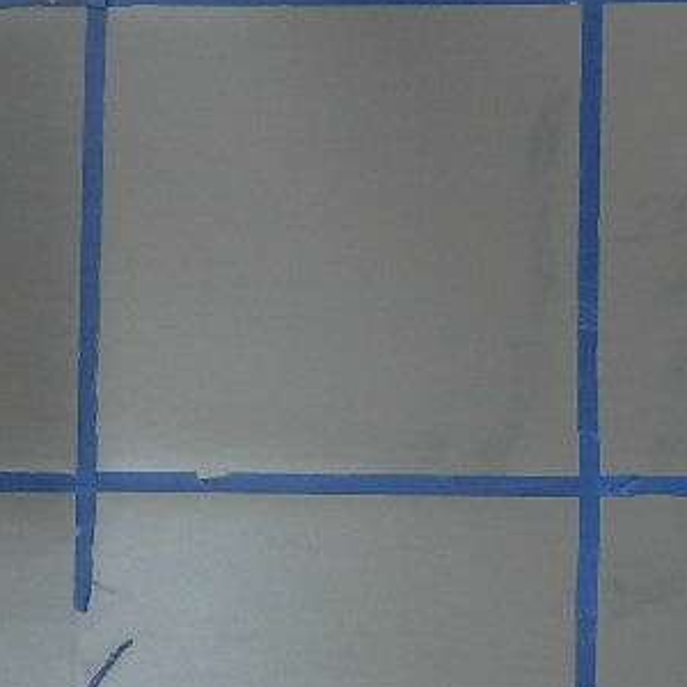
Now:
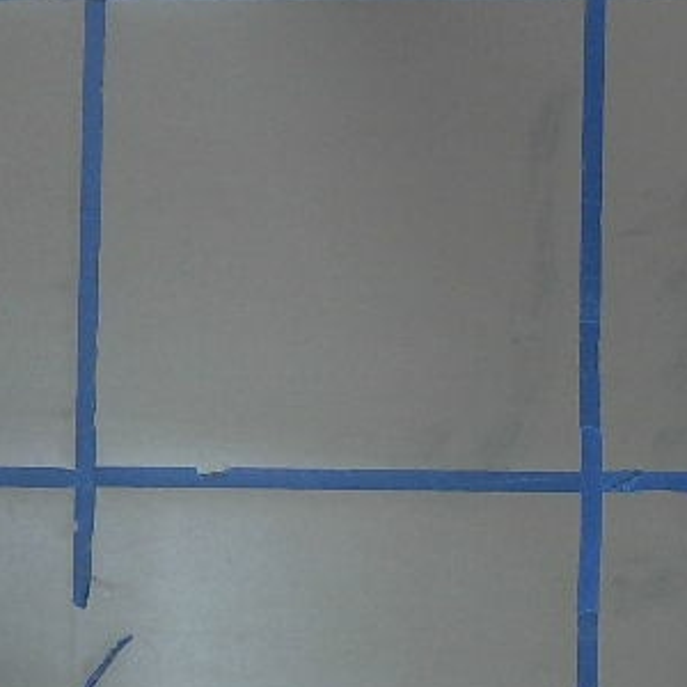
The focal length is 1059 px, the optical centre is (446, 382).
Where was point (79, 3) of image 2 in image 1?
[80, 12]
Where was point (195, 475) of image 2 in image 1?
[196, 480]
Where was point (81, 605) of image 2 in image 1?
[82, 610]
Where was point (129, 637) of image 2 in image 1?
[130, 641]
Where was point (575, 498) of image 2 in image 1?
[574, 502]
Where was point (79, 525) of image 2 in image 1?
[80, 530]
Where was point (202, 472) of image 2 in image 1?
[203, 477]
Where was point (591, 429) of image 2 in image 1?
[590, 434]
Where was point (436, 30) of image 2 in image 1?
[435, 38]
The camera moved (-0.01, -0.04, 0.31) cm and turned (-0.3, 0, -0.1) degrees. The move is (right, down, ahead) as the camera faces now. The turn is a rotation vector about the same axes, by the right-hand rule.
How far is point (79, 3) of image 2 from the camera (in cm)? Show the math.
Same point in image 1: (80, 12)
Lens distortion: small
Corrected for the turn = (80, 12) rotated by (0.3, 0, 0.1) degrees = (80, 5)
Disparity in y = 5 - 3 = 2 px, too small to triangulate
Depth ≈ 52.2 cm
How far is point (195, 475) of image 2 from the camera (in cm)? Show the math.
Same point in image 1: (196, 480)
Lens distortion: small
Corrected for the turn = (196, 480) rotated by (0.3, 0, 0.1) degrees = (196, 474)
Disparity in x = 196 - 195 = 1 px, too small to triangulate
Depth ≈ 51.8 cm
